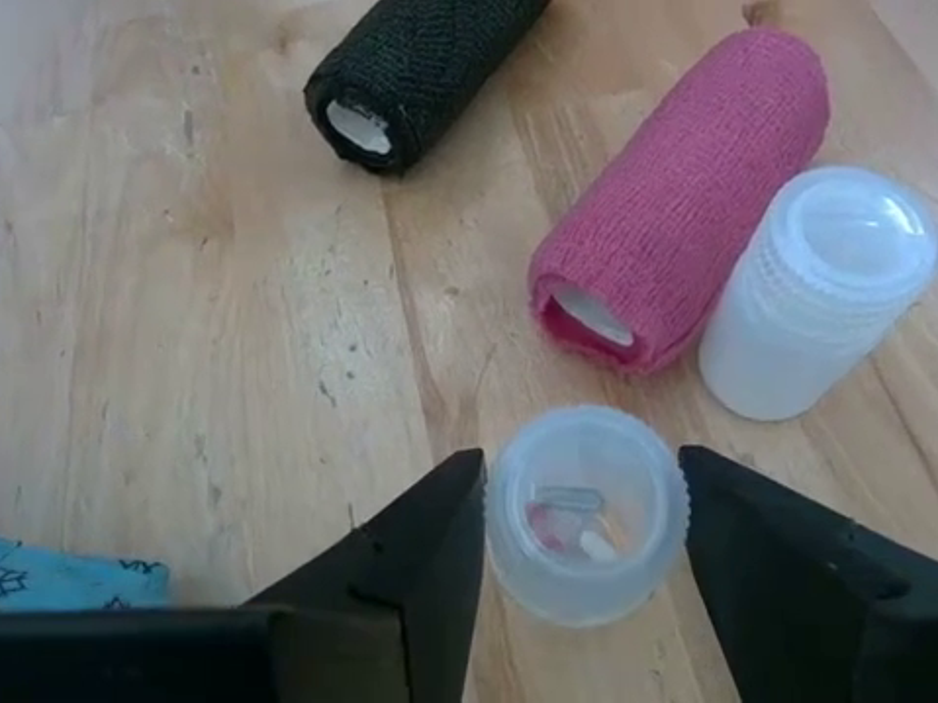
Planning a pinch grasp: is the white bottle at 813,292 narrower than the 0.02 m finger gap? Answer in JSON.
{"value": false}
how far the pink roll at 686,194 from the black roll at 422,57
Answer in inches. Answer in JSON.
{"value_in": 3.5}
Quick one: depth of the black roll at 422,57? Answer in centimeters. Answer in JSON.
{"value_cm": 18.2}
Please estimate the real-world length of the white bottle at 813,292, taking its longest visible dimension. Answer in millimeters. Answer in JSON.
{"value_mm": 63}
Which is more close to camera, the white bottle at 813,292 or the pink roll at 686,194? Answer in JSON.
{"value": "white bottle"}
